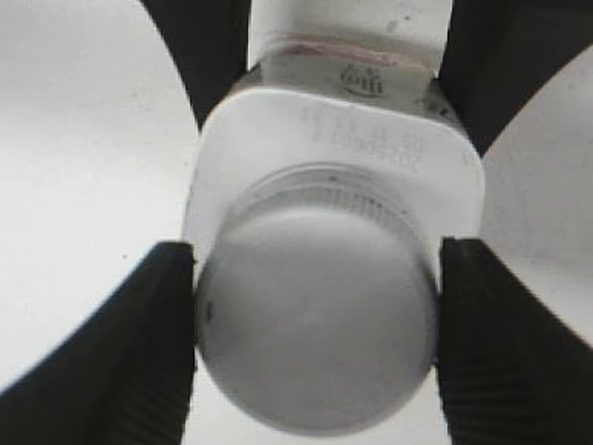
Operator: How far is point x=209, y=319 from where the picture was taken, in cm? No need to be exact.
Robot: 11 cm
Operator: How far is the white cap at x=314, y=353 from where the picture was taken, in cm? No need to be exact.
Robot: 11 cm
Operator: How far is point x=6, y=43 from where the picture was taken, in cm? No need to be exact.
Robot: 23 cm
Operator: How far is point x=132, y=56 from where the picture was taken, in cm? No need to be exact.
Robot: 23 cm
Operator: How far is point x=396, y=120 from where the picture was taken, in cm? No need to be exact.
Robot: 14 cm
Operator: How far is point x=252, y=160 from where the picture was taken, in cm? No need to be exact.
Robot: 14 cm
